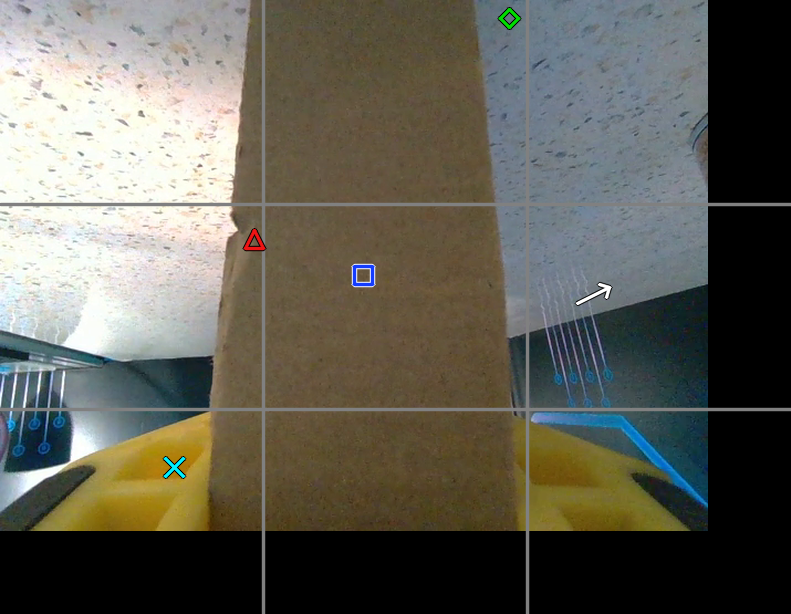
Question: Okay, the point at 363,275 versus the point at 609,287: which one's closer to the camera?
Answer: The point at 363,275.

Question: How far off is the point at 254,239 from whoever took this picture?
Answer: Around 60 mm.

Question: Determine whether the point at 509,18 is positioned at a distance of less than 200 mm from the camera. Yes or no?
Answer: Yes.

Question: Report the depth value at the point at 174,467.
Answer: Around 71 mm.

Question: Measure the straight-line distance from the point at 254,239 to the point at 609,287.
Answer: Around 464 mm.

